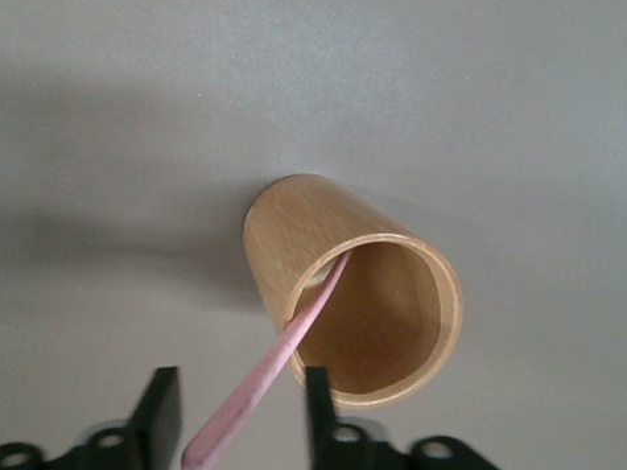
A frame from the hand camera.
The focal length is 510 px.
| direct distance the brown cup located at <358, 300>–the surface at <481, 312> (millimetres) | 132 |
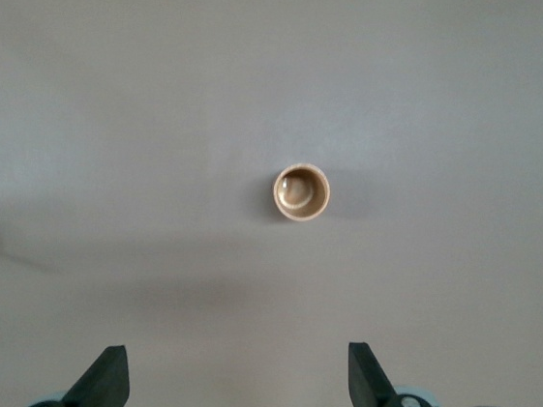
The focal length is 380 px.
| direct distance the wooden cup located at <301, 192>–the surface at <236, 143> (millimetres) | 140 |
